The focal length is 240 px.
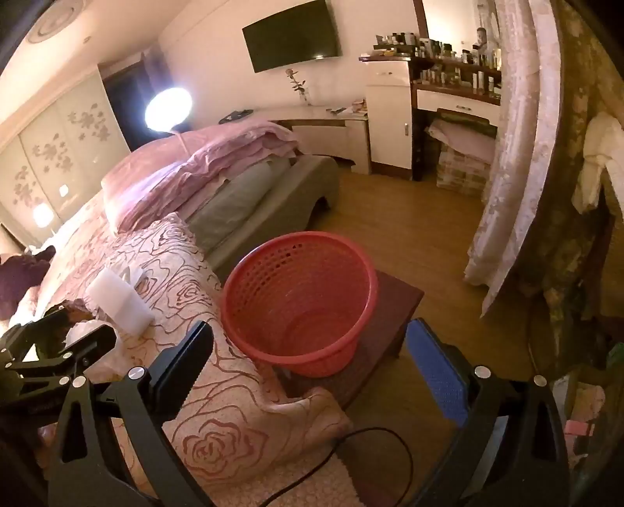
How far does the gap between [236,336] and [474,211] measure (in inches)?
52.60

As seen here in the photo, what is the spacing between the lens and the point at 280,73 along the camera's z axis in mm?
1697

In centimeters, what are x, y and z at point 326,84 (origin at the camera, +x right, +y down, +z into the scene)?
(13.5, -138.1, 156.6)

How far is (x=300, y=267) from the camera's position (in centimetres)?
39.8

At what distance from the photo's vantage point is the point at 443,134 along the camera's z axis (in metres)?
1.10

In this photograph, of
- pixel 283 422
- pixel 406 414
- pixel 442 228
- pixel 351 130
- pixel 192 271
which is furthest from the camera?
pixel 351 130

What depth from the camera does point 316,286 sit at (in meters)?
0.42

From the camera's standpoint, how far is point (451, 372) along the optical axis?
0.211 feet

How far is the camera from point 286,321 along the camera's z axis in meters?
0.44

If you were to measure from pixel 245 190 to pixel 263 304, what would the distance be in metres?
0.65

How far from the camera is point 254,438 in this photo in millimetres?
149

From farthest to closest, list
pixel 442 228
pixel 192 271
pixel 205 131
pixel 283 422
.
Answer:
pixel 205 131 → pixel 442 228 → pixel 192 271 → pixel 283 422

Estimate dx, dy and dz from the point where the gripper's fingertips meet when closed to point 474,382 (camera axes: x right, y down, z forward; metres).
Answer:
(0.053, 0.005, -0.072)

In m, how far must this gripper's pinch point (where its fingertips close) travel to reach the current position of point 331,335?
0.32

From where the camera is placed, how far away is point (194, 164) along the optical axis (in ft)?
2.50

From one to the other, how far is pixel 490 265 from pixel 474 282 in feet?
0.42

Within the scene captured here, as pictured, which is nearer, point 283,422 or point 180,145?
point 283,422

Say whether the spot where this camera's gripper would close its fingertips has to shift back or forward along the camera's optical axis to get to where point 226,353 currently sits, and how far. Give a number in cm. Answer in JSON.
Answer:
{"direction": "forward", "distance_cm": 7.6}

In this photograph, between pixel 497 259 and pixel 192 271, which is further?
pixel 497 259

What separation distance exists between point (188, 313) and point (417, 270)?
0.89 metres

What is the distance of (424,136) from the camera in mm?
1252

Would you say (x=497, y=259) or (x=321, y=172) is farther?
(x=321, y=172)

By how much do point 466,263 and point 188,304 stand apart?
3.385 feet

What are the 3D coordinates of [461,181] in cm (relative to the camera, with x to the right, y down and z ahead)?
(89.2, -44.5, 115.7)

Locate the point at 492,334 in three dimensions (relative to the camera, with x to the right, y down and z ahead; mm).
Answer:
(651, 275, 638)

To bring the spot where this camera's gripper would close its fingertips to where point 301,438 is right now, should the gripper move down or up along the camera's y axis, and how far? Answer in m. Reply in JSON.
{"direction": "down", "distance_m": 0.121}

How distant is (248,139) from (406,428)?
1170 mm
